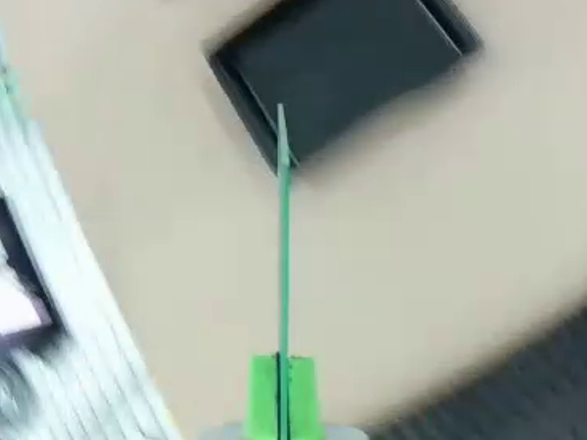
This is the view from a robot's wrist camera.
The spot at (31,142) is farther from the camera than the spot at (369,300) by 30.2 centimeters.
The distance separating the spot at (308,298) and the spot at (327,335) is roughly 3.4 centimeters.
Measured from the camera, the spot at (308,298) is 46.5 centimeters away.
